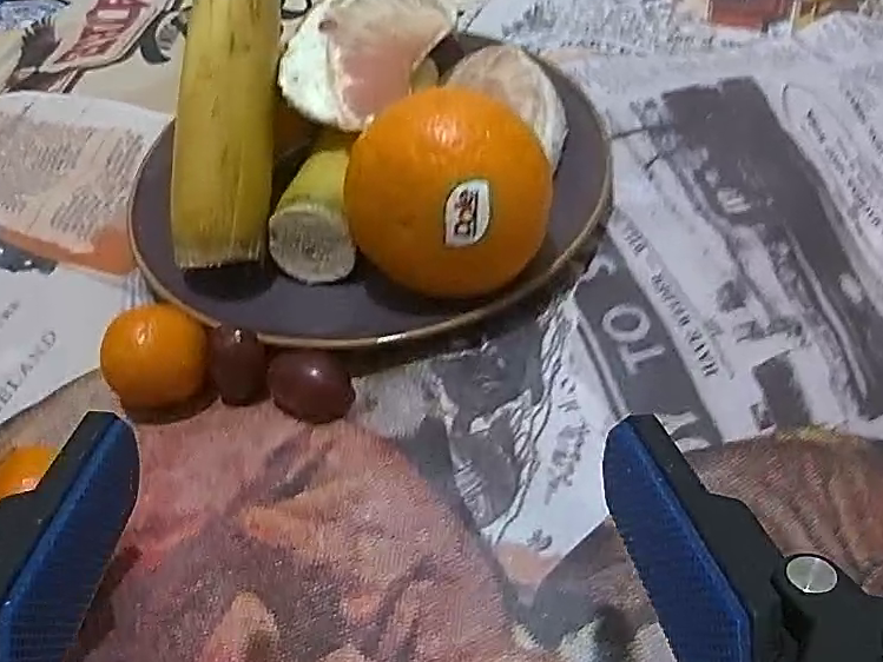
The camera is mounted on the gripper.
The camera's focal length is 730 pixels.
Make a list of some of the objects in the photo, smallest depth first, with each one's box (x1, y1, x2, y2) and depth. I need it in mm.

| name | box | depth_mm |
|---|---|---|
| large orange fruit | [344, 87, 553, 298] | 203 |
| peeled citrus fruit | [99, 304, 207, 409] | 218 |
| dark round plate | [130, 35, 612, 350] | 244 |
| peeled citrus fruit | [446, 45, 567, 170] | 294 |

